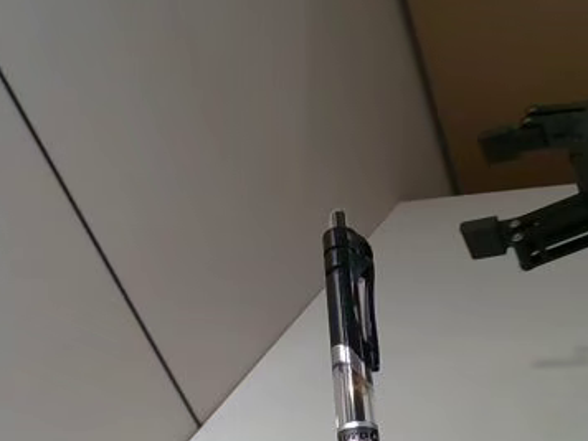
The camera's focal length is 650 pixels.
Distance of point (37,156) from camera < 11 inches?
no

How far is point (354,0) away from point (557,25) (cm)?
roughly 24.9 centimetres

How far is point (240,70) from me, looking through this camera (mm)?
roughly 619 millimetres

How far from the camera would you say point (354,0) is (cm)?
roughly 77.7 centimetres

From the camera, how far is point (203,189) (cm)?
roughly 57.5 centimetres

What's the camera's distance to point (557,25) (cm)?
roughly 78.4 centimetres

